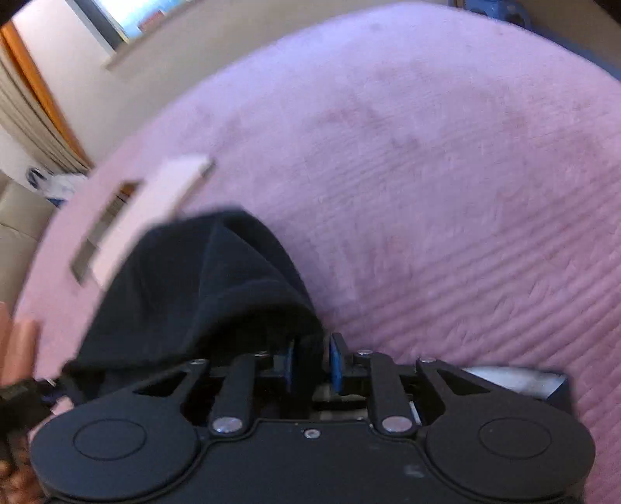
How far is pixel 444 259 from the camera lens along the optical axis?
0.189m

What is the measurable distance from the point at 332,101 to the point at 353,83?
0.059 metres

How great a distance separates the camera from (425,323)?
17.4 centimetres

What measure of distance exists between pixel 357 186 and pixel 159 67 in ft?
5.332

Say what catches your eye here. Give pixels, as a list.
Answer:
- garment (201,279)

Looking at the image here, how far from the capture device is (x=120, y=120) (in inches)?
50.58

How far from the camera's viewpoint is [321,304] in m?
0.209

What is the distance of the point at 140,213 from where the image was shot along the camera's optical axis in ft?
1.295

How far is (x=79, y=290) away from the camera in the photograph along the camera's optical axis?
395mm

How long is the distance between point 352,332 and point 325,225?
3.86 inches

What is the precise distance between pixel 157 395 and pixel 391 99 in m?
0.379

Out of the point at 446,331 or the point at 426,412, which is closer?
the point at 426,412

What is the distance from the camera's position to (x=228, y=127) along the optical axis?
44.2 centimetres

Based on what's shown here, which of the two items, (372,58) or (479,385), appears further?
(372,58)

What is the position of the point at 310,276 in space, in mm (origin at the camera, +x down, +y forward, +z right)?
(5, 225, -4)

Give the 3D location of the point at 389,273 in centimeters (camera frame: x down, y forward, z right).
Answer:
(0.2, 20.1, 5.2)

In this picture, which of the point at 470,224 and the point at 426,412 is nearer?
the point at 426,412

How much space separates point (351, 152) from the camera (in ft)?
0.923
